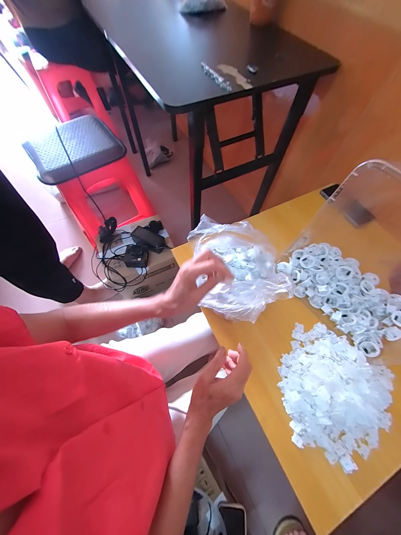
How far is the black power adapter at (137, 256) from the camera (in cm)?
72.1
